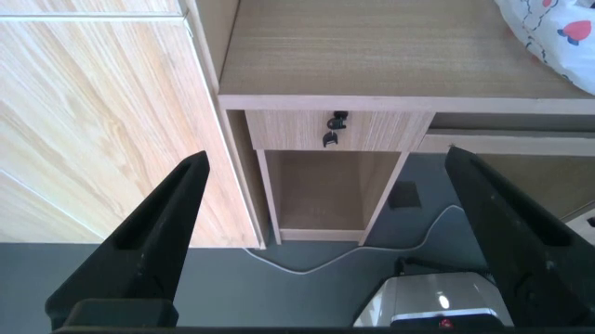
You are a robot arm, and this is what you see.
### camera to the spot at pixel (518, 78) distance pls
446 millimeters

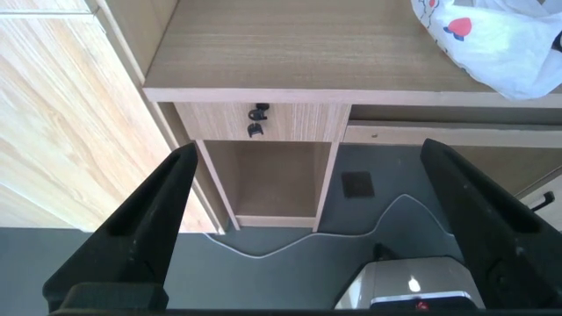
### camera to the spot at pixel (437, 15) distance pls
375 millimeters

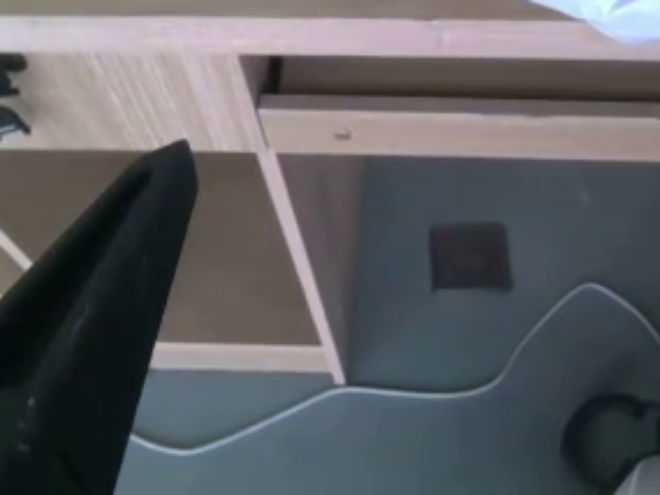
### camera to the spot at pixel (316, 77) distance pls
527 millimeters

